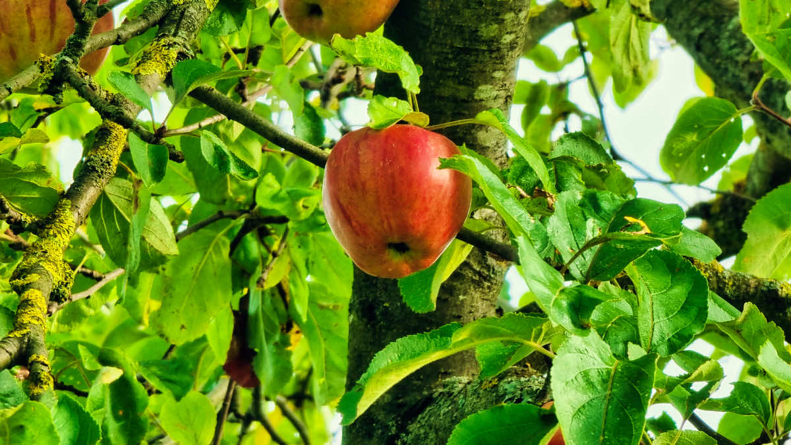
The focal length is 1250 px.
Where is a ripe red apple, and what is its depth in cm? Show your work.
Pixel: (394, 198)
Opposite edges: (383, 130), (407, 274)
Size in pixels = √((407 - 383)² + (274 - 130)²) = 146 px
True size ≈ 6.7 cm
Distance = focal length · true size / size in pixels = 1250 · 6.7 / 146 = 57.4 cm
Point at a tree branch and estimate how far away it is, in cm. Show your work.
Pixel: (260, 124)
Opposite edges: (193, 89), (325, 162)
Size in pixels = √((325 - 193)² + (162 - 89)²) = 151 px
True size ≈ 7.2 cm
Distance = focal length · true size / size in pixels = 1250 · 7.2 / 151 = 59.6 cm
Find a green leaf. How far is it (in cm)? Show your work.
Pixel: (431, 353)
Opposite edges: (337, 405), (545, 319)
Size in pixels = √((545 - 337)² + (405 - 319)²) = 225 px
True size ≈ 9.3 cm
Distance = focal length · true size / size in pixels = 1250 · 9.3 / 225 = 51.7 cm
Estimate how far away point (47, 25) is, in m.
0.66
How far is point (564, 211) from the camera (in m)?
0.53
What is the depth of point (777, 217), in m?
0.77
